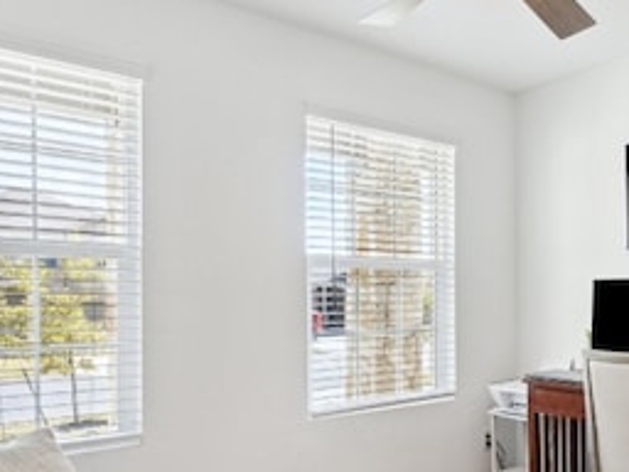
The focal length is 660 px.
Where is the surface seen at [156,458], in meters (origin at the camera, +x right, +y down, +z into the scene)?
(-0.60, 0.89, 2.80)

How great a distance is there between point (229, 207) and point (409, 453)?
5.04 ft

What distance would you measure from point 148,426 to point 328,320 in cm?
92

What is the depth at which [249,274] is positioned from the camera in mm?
3056

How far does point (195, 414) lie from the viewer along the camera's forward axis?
290 cm

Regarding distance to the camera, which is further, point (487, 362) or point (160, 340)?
point (487, 362)

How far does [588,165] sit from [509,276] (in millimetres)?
823

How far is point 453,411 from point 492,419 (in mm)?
226

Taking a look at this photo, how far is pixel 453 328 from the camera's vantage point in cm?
362

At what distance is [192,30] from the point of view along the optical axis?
306 cm

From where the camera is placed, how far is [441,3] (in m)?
2.91

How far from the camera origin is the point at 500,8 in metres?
2.87

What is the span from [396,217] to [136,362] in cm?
145

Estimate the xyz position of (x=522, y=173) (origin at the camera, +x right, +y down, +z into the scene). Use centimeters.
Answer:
(126, -39, 388)

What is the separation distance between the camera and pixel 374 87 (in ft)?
11.4

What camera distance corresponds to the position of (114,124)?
9.61 ft

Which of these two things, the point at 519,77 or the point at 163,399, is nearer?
the point at 163,399

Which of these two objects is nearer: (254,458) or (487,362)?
(254,458)

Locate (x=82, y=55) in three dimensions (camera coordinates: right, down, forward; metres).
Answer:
(-0.79, -0.64, 2.84)

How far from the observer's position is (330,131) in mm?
3378

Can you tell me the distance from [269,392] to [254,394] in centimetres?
7
